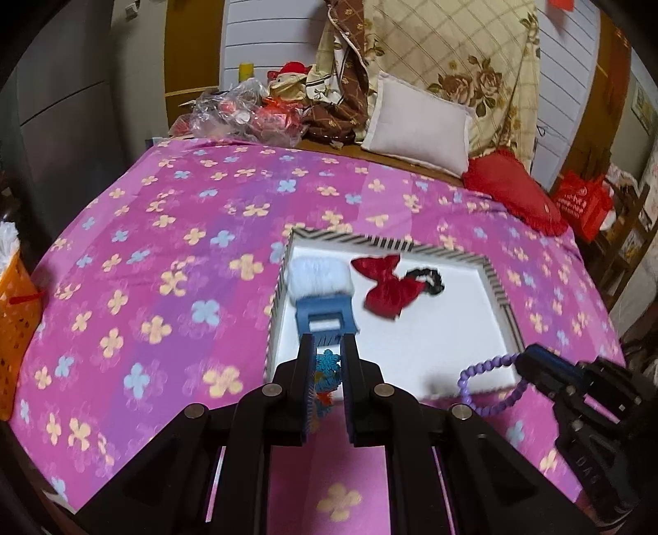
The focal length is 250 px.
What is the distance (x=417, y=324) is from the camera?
31.2 centimetres

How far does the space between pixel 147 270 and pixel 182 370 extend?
177 mm

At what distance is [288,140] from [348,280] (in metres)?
0.58

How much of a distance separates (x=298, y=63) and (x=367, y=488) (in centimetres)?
123.0

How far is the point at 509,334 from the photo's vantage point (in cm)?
29.8

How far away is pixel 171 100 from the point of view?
859mm

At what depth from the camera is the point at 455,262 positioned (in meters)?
0.39

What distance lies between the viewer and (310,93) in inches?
28.84

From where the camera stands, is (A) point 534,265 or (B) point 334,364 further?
(A) point 534,265

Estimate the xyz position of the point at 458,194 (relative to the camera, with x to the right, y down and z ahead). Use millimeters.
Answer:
(335, -212, 573)

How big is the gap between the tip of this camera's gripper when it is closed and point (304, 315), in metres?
0.14

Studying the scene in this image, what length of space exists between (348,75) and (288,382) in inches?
37.73

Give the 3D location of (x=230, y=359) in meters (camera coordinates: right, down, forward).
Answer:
(-0.108, 0.091, 0.251)

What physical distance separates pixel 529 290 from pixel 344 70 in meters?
0.87

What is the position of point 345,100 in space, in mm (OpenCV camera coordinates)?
(57, -625, 740)

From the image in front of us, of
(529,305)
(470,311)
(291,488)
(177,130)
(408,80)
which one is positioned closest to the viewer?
(291,488)

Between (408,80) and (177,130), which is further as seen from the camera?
(408,80)

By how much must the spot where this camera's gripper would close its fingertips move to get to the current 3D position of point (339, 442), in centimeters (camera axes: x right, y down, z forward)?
(1.0, 12.7, 7.9)

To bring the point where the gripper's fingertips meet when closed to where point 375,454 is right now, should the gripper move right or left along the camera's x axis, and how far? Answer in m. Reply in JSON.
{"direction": "right", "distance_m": 0.046}

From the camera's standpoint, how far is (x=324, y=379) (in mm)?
123

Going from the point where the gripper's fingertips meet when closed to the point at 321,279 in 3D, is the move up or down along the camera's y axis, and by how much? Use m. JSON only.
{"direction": "up", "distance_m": 0.032}

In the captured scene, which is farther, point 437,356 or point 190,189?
point 190,189

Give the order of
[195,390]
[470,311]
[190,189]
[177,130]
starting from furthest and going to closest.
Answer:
[177,130] → [190,189] → [470,311] → [195,390]

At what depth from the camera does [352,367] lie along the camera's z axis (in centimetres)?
9.1

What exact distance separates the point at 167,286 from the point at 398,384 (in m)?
0.32

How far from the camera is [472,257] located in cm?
37.7

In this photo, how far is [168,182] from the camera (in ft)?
1.50
